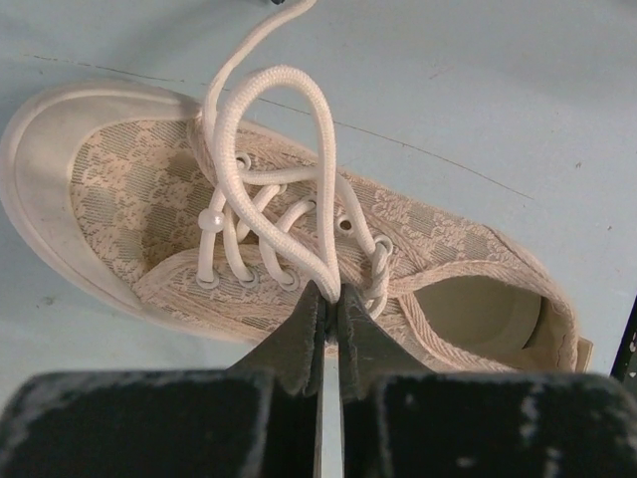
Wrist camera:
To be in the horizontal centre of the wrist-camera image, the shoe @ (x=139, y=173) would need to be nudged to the right.
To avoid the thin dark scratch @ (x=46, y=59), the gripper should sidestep right.
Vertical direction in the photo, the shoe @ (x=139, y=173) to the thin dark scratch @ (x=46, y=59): up.
